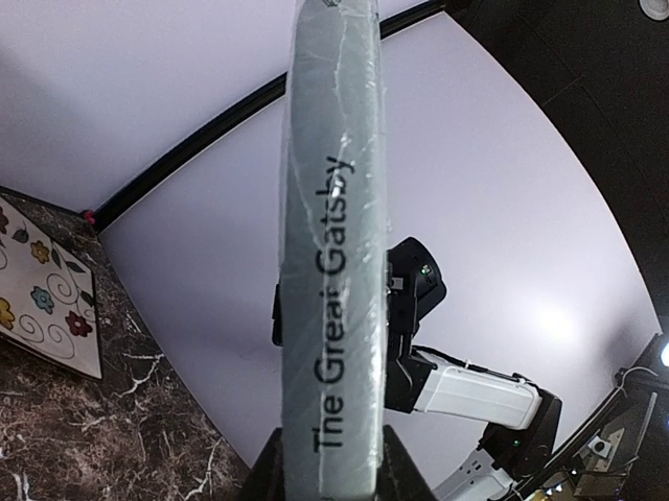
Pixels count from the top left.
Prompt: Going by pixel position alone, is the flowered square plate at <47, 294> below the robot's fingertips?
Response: No.

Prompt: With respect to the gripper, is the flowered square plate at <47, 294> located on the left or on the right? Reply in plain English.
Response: Left, I think.

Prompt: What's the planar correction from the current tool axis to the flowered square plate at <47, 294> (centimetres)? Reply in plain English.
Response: Move the gripper 34.7 centimetres to the left and 10.3 centimetres down.

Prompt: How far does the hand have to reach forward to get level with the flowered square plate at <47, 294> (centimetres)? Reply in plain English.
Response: It's 23.3 centimetres.

